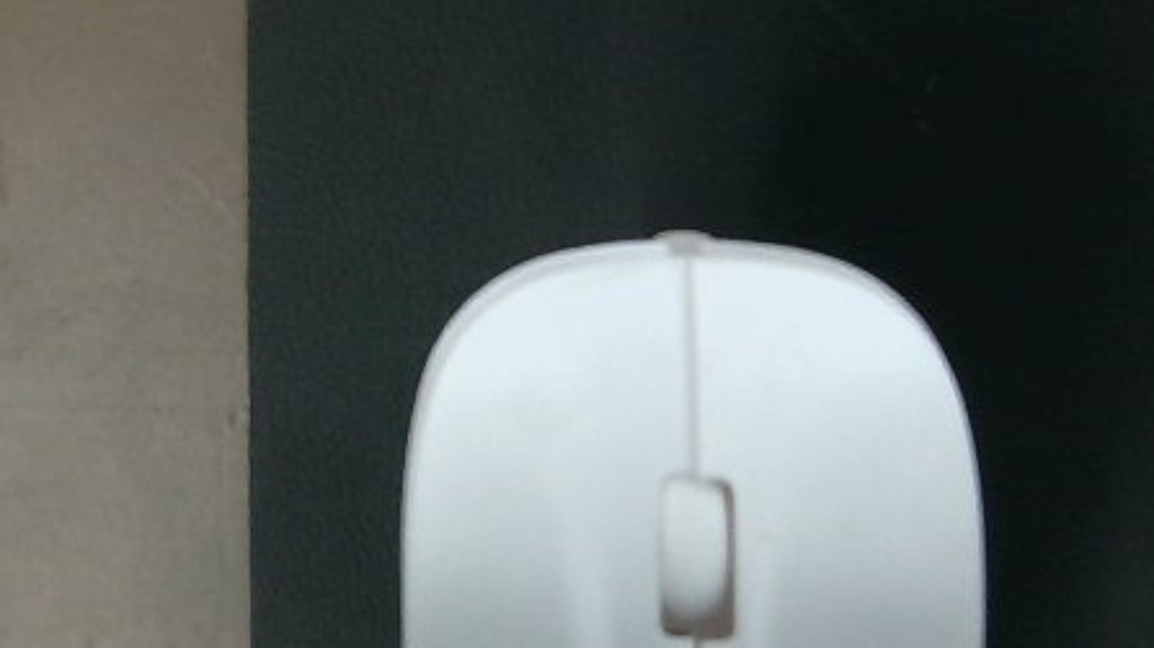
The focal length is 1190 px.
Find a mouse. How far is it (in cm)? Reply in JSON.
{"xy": [693, 543], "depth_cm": 11.2}
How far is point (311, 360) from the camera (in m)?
0.190
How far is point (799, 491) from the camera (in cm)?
11.1
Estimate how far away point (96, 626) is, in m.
0.203
